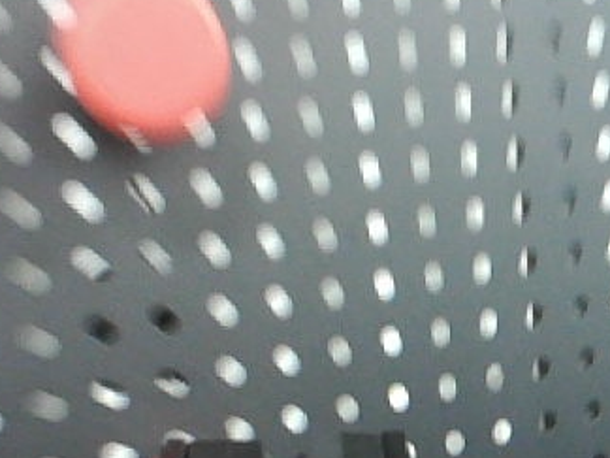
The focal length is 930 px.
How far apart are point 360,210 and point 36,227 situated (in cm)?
8.5

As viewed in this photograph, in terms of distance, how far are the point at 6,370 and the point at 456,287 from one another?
0.405 feet

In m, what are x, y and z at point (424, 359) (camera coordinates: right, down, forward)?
(0.034, 0.037, 0.261)

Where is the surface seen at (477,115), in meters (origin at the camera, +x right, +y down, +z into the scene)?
(0.049, -0.032, 0.266)

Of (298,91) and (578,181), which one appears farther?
(578,181)

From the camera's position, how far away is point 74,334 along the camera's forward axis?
0.738ft

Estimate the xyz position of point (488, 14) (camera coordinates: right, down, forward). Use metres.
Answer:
(0.053, -0.062, 0.273)

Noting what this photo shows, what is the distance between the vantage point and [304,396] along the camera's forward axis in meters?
0.247

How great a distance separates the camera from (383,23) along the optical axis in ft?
0.854

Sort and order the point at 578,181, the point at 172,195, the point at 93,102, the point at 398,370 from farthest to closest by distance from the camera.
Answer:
the point at 578,181 > the point at 398,370 > the point at 172,195 > the point at 93,102

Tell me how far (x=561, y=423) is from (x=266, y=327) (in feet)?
0.333

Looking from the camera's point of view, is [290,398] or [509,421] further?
[509,421]

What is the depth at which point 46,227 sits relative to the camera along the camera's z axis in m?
0.223

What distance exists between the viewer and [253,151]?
243 millimetres

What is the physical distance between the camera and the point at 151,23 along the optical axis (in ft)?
0.693

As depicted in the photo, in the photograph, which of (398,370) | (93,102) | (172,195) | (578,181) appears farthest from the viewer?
(578,181)

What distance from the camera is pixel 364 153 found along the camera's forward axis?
0.253m

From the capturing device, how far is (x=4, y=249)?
0.220 m

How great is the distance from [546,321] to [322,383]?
73mm

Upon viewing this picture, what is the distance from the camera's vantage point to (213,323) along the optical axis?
0.238 meters

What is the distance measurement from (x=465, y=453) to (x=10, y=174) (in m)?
0.148

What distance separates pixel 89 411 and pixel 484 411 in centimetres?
11.4

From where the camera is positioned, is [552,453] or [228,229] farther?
[552,453]
